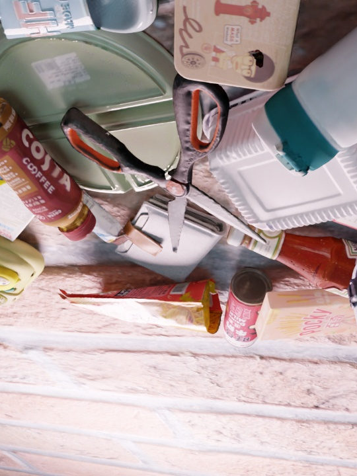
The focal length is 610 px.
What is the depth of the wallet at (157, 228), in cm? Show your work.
Edges: (133, 218), (207, 255)
Physical size ≈ 10.1 cm
Size in the image = √((207 − 133)² + (255 − 218)²) = 83 px
Depth = focal length × physical size ÷ size in the image = 610 × 10.1 ÷ 83 = 74.2 cm
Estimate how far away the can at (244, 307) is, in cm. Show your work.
Edges: (256, 269), (232, 345)
Physical size ≈ 10.6 cm
Size in the image = √((256 − 232)² + (345 − 269)²) = 80 px
Depth = focal length × physical size ÷ size in the image = 610 × 10.6 ÷ 80 = 80.8 cm
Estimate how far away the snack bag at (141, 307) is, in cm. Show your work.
Edges: (60, 290), (222, 313)
Physical size ≈ 22.7 cm
Size in the image = √((222 − 60)² + (313 − 290)²) = 164 px
Depth = focal length × physical size ÷ size in the image = 610 × 22.7 ÷ 164 = 84.4 cm
